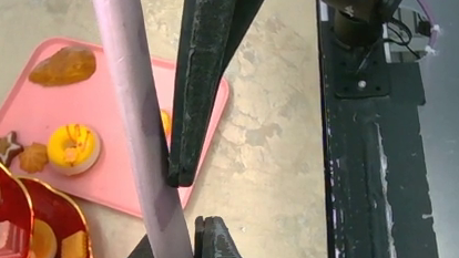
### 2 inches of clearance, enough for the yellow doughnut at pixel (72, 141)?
No

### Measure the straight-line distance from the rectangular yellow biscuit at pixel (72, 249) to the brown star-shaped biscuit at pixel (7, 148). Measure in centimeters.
Roughly 18.3 centimeters.

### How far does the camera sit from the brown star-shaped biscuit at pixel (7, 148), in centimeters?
It's roughly 63.8 centimeters from the lens.

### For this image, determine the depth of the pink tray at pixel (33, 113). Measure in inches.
Around 26.4 inches.

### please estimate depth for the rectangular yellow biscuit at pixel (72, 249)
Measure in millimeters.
The depth is 555 millimeters.

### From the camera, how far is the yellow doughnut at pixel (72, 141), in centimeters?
Its depth is about 61.4 centimeters.

